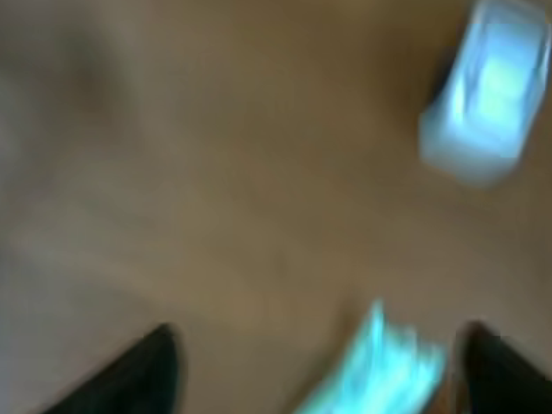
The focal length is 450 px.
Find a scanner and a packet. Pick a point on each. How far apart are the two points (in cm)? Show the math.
Scanner: at (489, 80), depth ~ 43.0 cm
Packet: at (371, 374), depth ~ 39.8 cm
Gap in the image plane ~ 29.1 cm
Depth gap = 43.0 - 39.8 = 3.2 cm
Distance = sqrt(gap in the image plane**2 + depth gap**2) = sqrt(29.1**2 + 3.2**2) = 29.3 cm
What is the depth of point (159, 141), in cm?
39.2
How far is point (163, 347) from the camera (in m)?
0.09
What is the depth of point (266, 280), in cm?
39.6
